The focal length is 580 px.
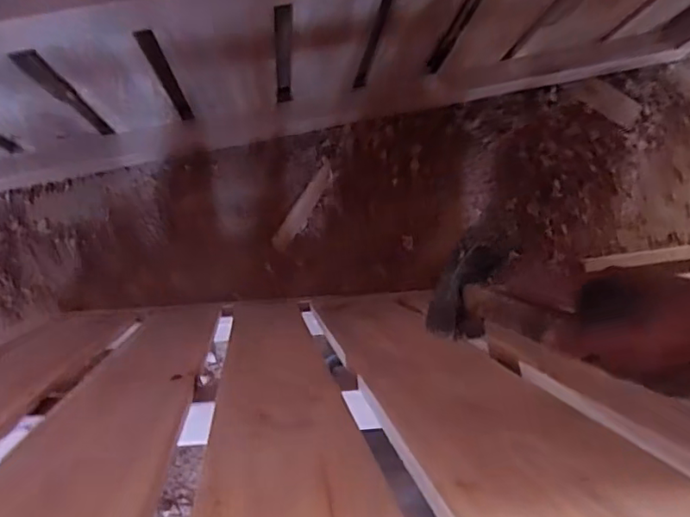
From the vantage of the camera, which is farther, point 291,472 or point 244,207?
point 244,207

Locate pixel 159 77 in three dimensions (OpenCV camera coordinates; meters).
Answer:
(-0.254, -0.247, 0.786)

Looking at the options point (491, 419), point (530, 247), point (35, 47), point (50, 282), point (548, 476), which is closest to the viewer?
point (548, 476)

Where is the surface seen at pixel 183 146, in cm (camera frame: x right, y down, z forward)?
(-28.5, -19.8, 101.7)

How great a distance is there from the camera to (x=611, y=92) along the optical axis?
3.709ft

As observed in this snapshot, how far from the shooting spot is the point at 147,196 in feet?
3.422

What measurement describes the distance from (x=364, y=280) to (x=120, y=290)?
0.443 meters

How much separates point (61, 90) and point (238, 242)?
40.1 cm

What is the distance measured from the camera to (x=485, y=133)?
3.623ft

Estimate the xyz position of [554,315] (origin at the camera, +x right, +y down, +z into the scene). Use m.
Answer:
(0.160, 0.044, 0.456)

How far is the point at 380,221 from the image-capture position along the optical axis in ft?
3.602

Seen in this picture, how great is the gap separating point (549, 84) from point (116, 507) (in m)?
1.026

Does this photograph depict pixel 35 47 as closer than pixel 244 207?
Yes

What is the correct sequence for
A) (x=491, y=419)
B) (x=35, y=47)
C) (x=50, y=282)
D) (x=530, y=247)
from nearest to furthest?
1. (x=491, y=419)
2. (x=35, y=47)
3. (x=50, y=282)
4. (x=530, y=247)

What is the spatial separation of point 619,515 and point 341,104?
0.824 m

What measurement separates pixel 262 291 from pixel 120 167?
1.116 feet

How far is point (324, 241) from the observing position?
3.567ft

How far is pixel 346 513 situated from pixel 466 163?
2.987 feet

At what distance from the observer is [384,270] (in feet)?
3.604

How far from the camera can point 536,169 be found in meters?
1.132

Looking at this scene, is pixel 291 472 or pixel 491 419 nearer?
pixel 291 472

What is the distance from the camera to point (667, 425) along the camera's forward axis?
41.7 centimetres

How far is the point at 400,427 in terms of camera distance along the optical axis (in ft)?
1.344
